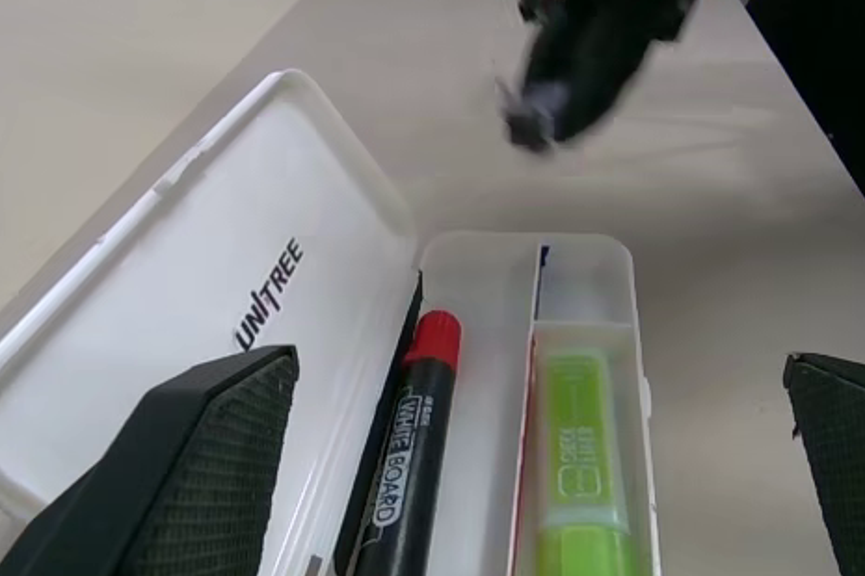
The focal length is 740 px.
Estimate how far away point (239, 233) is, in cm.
19.6
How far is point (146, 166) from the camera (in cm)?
37.7
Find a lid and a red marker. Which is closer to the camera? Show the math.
Lid: at (274, 236), depth ≈ 21.1 cm
Red marker: at (397, 521), depth ≈ 19.0 cm
Comparison: 19.0 < 21.1
Closer to the camera: red marker
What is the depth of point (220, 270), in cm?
18.6
